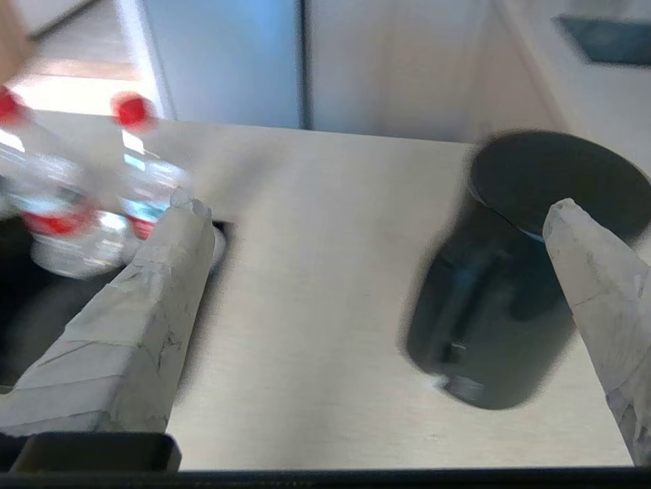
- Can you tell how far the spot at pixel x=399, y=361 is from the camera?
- Looking through the camera, the spot at pixel x=399, y=361 is about 43.0 cm away.
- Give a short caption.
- A robot gripper with wrapped fingers reaches over a pale table holding clear bottles and a dark container.
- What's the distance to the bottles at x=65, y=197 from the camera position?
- The z-distance from the camera to the bottles at x=65, y=197 is 45.0 cm.
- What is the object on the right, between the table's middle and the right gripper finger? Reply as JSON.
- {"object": "dark cylindrical container"}
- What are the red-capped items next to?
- The left gripper finger
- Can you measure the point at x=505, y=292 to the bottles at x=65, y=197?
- Measured in 3D, the distance from the point at x=505, y=292 to the bottles at x=65, y=197 is 42.5 cm.
